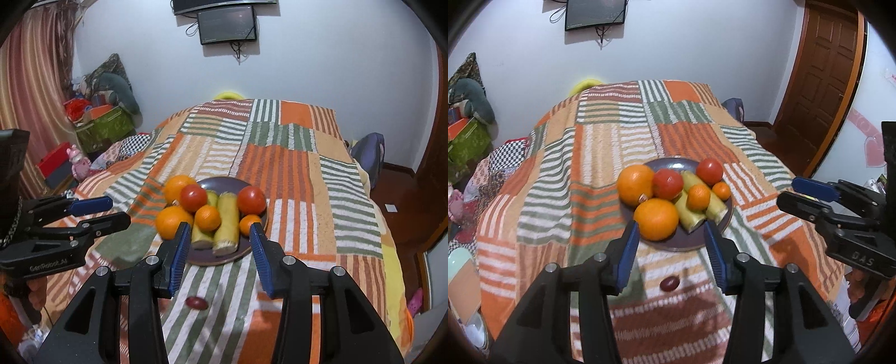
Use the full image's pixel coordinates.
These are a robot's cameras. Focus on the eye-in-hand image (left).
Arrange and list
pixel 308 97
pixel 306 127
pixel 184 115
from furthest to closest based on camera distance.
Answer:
pixel 308 97 > pixel 184 115 > pixel 306 127

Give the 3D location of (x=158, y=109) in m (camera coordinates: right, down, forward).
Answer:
(-0.560, -0.705, 1.421)

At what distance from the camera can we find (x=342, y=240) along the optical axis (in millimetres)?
223

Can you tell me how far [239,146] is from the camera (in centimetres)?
46.4

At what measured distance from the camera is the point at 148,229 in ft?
1.00

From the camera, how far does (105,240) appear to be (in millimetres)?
284

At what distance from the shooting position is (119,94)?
1.22 metres

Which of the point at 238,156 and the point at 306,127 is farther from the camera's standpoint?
the point at 306,127

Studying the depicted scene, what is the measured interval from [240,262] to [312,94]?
4.287ft

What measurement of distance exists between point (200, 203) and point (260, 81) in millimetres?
1186

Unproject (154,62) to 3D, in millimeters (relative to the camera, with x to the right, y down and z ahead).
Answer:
(-545, -1033, 1117)

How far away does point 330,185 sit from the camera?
0.32 m

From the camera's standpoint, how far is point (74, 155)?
2.334ft

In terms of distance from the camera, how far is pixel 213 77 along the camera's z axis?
3.738ft

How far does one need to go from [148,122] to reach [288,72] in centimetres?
132.8

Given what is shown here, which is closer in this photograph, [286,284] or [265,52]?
[286,284]

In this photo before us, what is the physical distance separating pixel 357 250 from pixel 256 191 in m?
0.21
